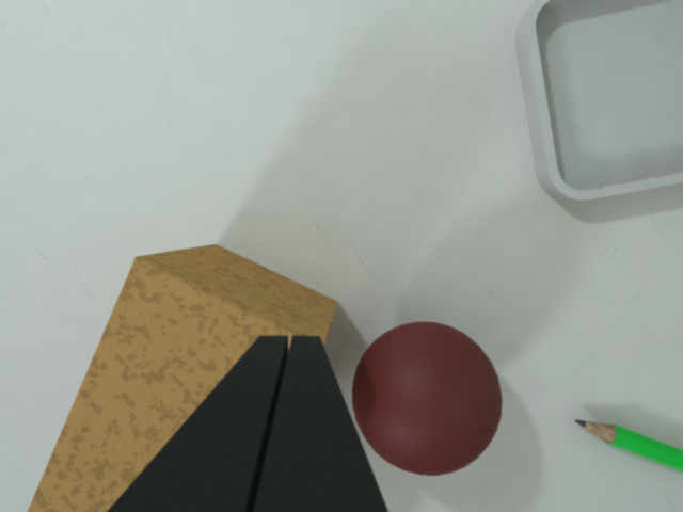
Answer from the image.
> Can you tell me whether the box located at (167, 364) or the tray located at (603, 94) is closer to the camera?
The box is nearer.
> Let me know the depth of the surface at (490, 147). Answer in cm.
Looks like 23.7 centimetres.
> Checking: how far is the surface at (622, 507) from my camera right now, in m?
Approximately 0.247 metres.
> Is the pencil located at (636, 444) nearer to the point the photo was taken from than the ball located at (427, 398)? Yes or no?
no
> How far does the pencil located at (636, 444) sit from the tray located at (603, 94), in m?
I'd say 0.174 metres.
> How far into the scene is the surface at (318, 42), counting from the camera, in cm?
That's 23.7 centimetres.
